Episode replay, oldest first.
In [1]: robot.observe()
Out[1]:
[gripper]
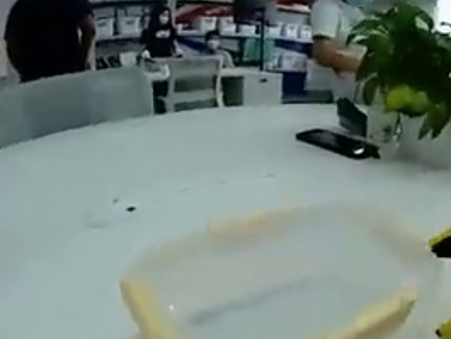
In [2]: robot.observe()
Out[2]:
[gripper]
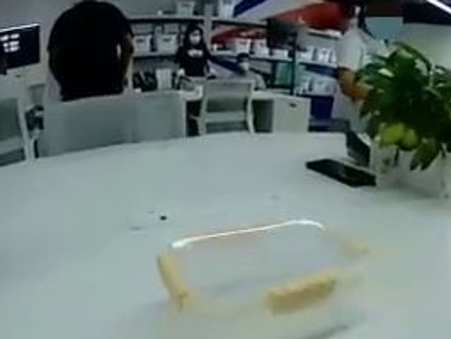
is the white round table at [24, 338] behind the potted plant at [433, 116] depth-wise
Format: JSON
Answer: {"estimate": false}
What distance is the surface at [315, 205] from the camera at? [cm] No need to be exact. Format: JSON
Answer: {"estimate_cm": 61}
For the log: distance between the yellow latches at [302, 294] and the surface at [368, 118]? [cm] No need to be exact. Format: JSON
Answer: {"estimate_cm": 70}
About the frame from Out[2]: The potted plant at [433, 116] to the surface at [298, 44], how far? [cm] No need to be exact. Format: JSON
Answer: {"estimate_cm": 435}
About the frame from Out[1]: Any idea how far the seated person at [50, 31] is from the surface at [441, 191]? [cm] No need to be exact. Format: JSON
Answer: {"estimate_cm": 236}
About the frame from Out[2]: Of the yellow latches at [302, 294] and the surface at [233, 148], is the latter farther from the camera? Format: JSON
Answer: {"estimate": true}
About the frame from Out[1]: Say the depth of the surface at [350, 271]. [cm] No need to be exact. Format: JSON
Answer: {"estimate_cm": 30}
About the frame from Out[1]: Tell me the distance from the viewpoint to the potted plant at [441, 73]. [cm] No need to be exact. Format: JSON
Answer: {"estimate_cm": 56}
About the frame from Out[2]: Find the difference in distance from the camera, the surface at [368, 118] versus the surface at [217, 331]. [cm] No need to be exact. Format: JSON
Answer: {"estimate_cm": 55}
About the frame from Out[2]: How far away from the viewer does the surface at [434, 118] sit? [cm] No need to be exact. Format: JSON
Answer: {"estimate_cm": 65}
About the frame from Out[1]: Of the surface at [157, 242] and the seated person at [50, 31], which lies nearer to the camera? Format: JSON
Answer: {"estimate": "surface at [157, 242]"}
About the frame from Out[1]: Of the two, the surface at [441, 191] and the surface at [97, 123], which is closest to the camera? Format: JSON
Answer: {"estimate": "surface at [441, 191]"}
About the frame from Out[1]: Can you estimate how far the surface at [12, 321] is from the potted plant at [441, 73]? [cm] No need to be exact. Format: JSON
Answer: {"estimate_cm": 71}
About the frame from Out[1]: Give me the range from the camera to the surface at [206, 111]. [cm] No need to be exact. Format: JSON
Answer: {"estimate_cm": 106}
